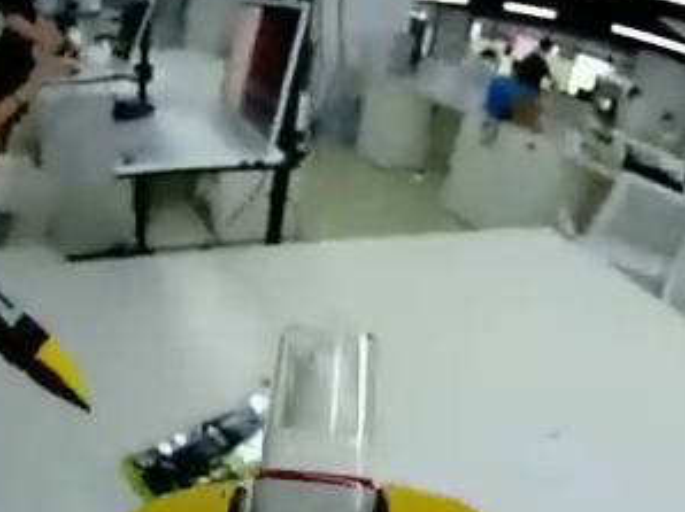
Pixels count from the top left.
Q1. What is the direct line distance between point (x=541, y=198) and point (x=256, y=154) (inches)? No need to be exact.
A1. 87 in

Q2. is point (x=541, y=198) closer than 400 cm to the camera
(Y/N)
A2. Y

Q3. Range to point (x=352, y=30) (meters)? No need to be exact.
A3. 4.17 m

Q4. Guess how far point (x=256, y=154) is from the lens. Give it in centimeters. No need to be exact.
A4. 76 cm

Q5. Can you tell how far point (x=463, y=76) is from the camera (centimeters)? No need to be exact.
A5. 325 cm

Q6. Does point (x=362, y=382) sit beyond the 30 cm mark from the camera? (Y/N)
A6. N

